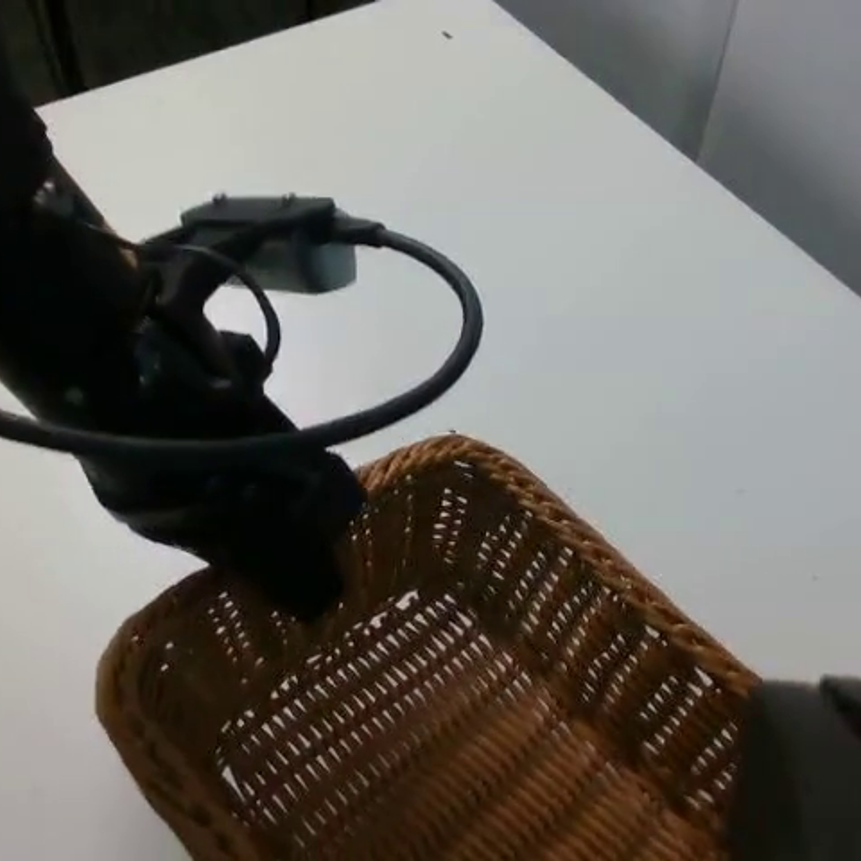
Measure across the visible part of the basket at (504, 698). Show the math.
Real span ≈ 23.6 cm
Opposite edges: (108, 648), (721, 648)
Span in the image = 721 - 108 = 613 px
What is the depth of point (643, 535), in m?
0.541
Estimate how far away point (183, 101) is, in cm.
75.9
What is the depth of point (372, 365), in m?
0.608
